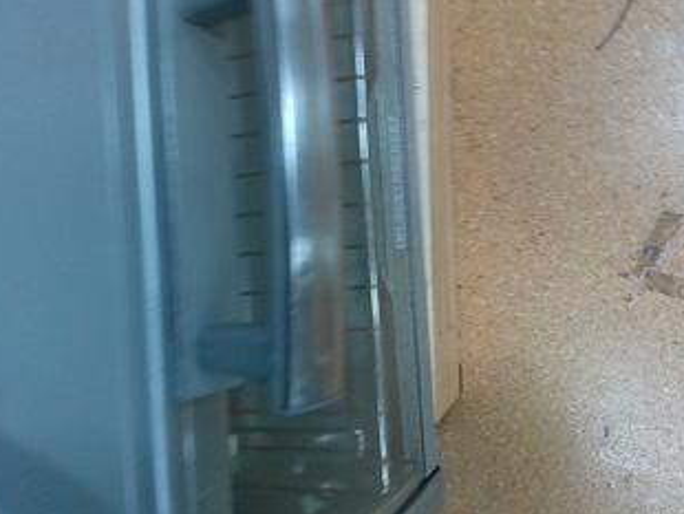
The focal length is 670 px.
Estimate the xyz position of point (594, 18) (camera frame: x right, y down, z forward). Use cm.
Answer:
(14.2, -13.4, 38.0)

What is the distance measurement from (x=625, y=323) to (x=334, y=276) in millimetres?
261

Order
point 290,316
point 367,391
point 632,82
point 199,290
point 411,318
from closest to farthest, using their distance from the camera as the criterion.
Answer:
point 290,316
point 199,290
point 367,391
point 411,318
point 632,82

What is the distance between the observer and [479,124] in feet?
1.324

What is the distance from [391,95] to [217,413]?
18.1cm

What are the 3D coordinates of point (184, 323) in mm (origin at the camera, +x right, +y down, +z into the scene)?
(-45, 19, 195)

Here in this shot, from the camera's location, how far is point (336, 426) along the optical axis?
0.301 m

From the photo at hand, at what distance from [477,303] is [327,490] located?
15.8 centimetres

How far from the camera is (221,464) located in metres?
0.207

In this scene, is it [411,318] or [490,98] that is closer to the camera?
[411,318]

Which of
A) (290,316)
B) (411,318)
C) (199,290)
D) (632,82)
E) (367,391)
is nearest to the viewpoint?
(290,316)

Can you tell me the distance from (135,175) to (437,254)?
0.695 feet

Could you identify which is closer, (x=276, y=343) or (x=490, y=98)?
(x=276, y=343)

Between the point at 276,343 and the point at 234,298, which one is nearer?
the point at 276,343

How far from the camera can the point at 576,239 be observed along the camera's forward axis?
38.5 centimetres

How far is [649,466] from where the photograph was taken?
374 millimetres

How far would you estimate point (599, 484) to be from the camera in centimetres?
38.4

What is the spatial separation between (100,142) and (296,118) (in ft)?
0.223

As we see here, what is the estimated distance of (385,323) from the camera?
299 mm

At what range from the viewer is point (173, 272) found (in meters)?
0.196

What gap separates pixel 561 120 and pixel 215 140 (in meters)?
0.248

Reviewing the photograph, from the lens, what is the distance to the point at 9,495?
211 mm

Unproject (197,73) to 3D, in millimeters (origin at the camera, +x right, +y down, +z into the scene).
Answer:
(-43, -55, 202)
